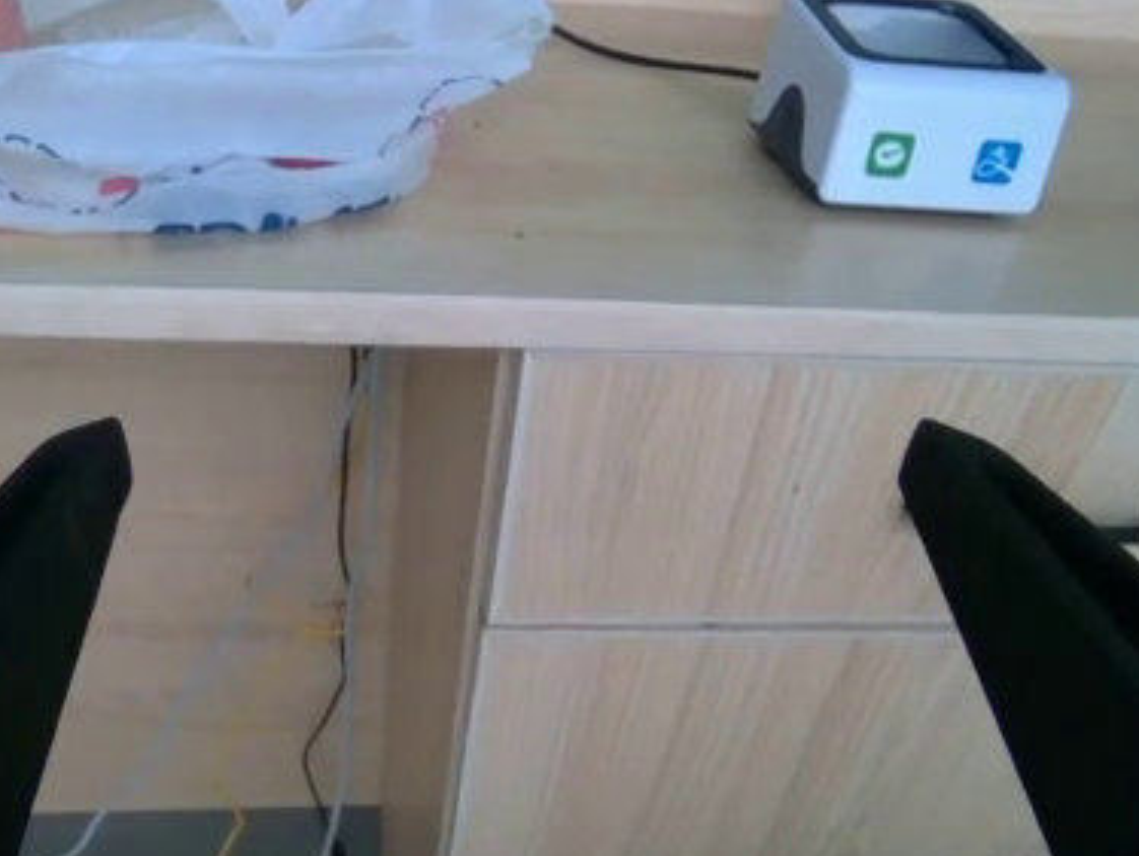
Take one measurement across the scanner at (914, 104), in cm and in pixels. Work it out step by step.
Physical size ≈ 12.6 cm
Endpoints: (757, 91), (1067, 117)
Size in the image = √((1067 - 757)² + (117 - 91)²) = 311 px
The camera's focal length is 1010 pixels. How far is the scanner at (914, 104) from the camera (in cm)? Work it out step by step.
Depth = focal length · physical size / size in the image = 1010 · 12.6 / 311 = 40.9 cm
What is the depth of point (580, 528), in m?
0.385
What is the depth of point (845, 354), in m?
0.340
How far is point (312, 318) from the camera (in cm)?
31.1
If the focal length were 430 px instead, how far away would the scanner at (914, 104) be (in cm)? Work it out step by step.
Depth = focal length · physical size / size in the image = 430 · 12.6 / 311 = 17.4 cm
